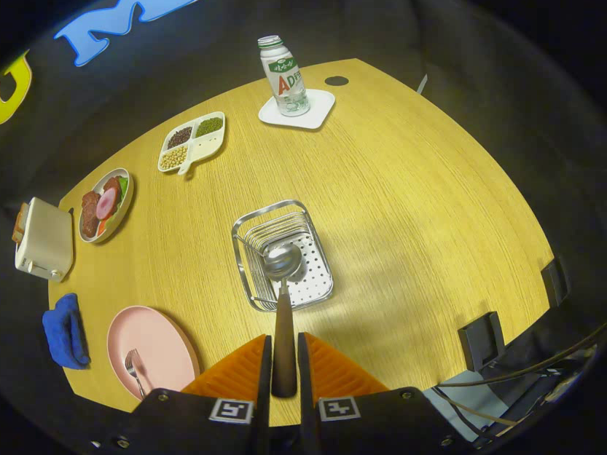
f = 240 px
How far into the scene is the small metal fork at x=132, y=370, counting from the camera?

24.9 centimetres from the camera.

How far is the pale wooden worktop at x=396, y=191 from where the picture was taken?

33.9 centimetres.

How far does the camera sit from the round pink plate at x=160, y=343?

I'd say 27.4 centimetres.

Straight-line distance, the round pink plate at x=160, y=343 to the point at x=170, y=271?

Looks like 13.6 centimetres.

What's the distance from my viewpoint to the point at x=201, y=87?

It's roughly 49.5 centimetres from the lens.

